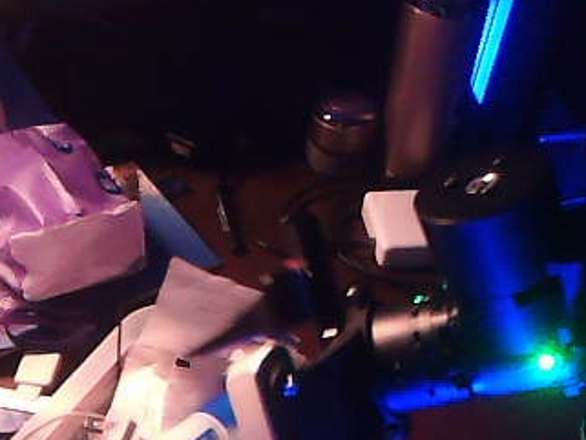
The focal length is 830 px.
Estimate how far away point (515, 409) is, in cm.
64.0
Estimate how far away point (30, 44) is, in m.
0.865
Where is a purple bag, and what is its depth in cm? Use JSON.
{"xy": [50, 220], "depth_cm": 59.6}
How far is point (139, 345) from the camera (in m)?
0.534
